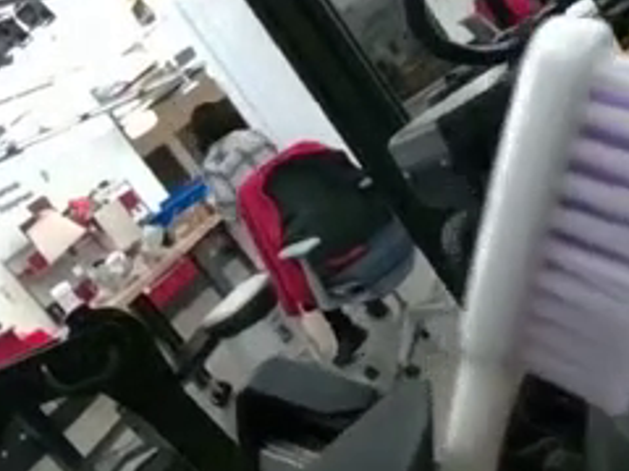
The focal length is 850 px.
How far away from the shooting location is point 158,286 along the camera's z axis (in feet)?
15.789

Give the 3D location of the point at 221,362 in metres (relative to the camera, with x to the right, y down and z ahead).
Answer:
(-0.481, 0.690, 4.694)

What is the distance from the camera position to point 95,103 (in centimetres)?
530.4

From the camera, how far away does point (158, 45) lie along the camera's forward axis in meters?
5.292

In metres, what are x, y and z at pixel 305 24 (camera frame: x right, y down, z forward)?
(-0.003, -0.121, 0.501)

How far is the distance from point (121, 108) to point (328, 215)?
213.5cm

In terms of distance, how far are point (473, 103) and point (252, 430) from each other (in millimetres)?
114

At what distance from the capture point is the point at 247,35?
202.05 inches

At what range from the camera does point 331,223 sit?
361.6 cm

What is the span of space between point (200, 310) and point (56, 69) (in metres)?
1.675

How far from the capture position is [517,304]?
0.080 meters

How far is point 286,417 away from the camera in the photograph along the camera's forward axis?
22.5cm

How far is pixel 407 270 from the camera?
3.560 meters

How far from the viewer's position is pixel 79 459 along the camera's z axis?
3940 mm

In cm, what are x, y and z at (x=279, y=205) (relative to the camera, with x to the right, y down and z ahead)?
(-13.4, -12.5, 370.9)

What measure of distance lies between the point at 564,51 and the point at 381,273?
3.471m

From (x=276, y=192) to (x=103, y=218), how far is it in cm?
144.1
